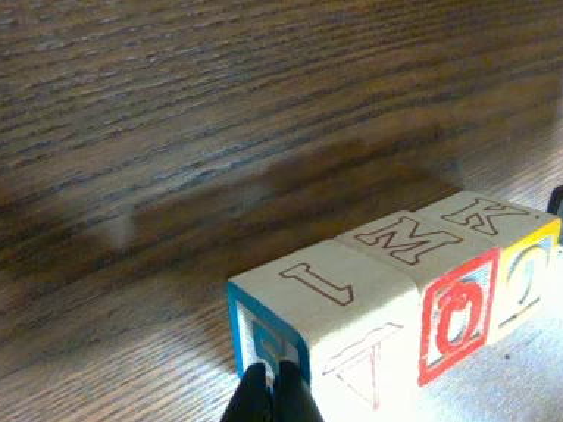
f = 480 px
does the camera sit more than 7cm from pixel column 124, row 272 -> yes
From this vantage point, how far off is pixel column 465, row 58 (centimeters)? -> approximately 13.6cm
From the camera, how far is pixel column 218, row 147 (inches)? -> approximately 3.8in
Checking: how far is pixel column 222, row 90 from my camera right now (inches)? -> approximately 3.7in
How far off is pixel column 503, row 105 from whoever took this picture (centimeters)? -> approximately 15.4cm
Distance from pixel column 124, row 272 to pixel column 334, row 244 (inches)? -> approximately 2.1in
